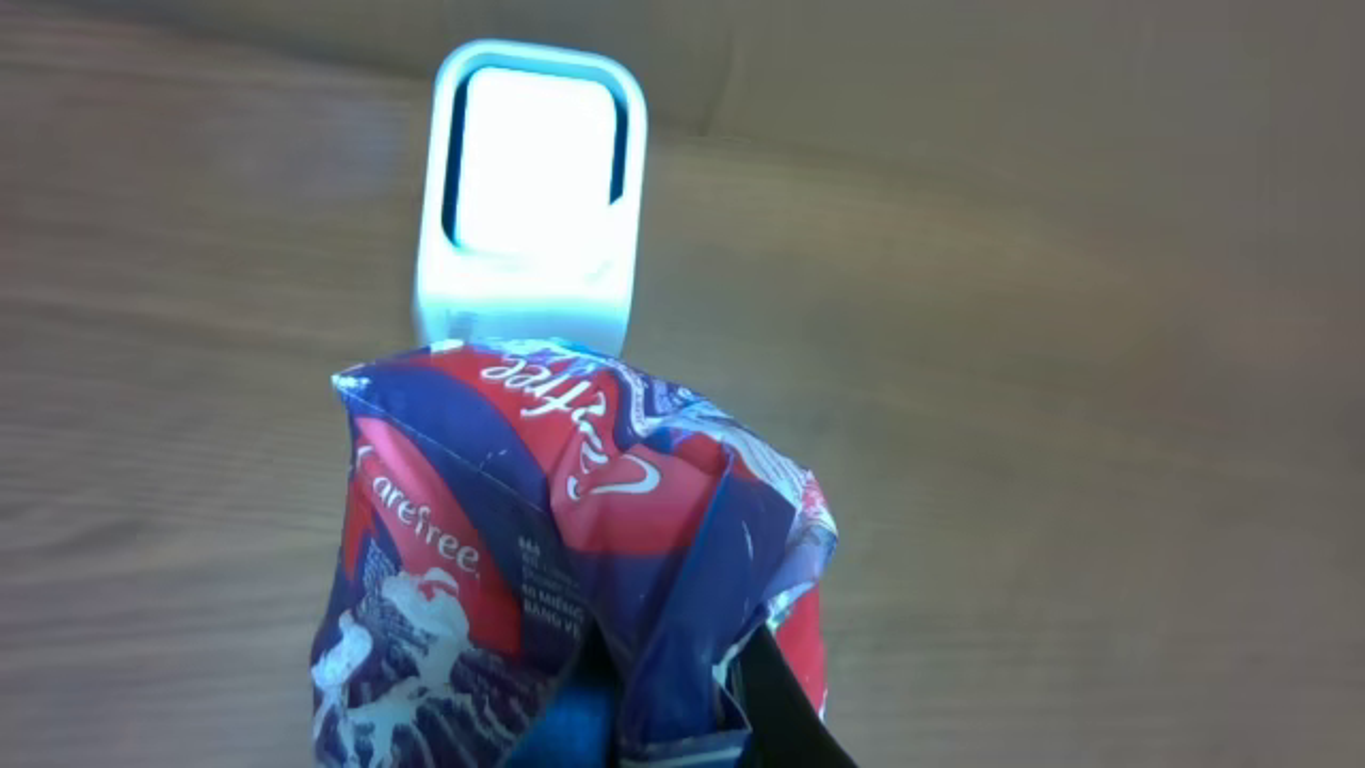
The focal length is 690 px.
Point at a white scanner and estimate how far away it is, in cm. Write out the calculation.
Pixel: (534, 182)
Endpoints: (425, 186), (640, 207)
Apparent span = sqrt((640 - 425)^2 + (207 - 186)^2) = 216 px
True span: about 8.9 cm
Distance from the camera = focal length * true span / apparent span = 690 * 8.9 / 216 = 28.4 cm
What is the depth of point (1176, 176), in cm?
43.8
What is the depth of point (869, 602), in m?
0.335
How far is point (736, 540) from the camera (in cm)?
8.8
